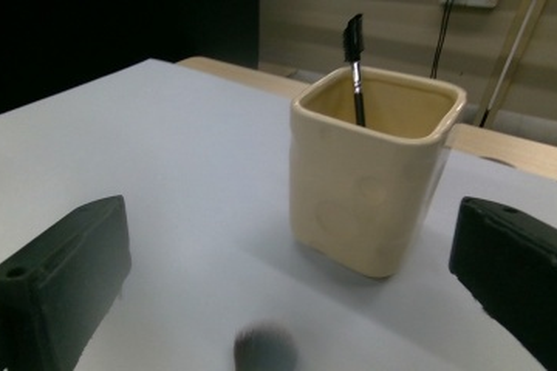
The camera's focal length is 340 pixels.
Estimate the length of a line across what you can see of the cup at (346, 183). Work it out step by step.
Actual size ≈ 12.6 cm
Edge pixels: (314, 246), (402, 75)
Size in pixels = √((402 − 314)² + (246 − 75)²) = 192 px
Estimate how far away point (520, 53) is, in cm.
111.8
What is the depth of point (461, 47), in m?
1.202
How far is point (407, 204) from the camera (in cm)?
17.7
